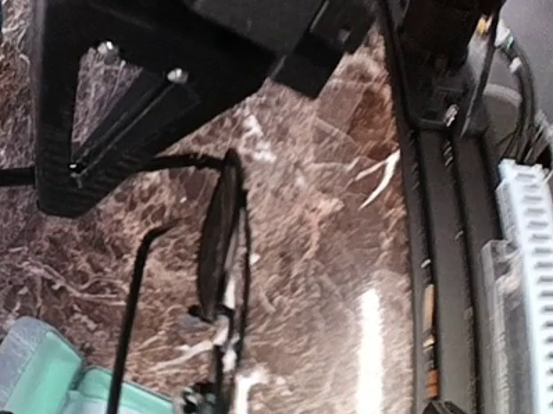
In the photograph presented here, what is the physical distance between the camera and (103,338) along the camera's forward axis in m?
0.260

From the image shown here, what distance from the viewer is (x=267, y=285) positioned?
28.8cm

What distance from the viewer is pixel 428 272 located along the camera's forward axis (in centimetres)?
30.3

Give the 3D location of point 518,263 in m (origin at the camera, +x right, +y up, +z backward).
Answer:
(0.171, -0.040, -0.306)

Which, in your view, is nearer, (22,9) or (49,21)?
(49,21)

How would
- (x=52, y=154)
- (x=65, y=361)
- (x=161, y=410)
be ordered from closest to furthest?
(x=52, y=154) < (x=65, y=361) < (x=161, y=410)

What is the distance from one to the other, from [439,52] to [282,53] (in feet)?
1.063

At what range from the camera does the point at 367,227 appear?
1.031 feet

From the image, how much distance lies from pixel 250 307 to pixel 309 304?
3.5 cm

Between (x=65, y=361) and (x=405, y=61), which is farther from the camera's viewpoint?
(x=405, y=61)

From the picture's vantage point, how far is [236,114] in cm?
35.1

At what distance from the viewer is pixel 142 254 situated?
28.8cm

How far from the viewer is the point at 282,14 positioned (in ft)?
0.297

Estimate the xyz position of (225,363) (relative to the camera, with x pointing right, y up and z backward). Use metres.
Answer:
(-0.027, -0.088, -0.258)

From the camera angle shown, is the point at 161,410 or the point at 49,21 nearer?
the point at 49,21

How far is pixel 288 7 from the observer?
0.296 feet

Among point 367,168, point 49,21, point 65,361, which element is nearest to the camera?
point 49,21

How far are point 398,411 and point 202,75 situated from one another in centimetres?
22.4

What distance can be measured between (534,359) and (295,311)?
0.539ft

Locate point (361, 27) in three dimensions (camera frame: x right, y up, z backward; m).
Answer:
(0.020, 0.041, -0.103)

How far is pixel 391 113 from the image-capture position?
36.6 cm

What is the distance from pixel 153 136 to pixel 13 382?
121 mm

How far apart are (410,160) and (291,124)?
93 mm
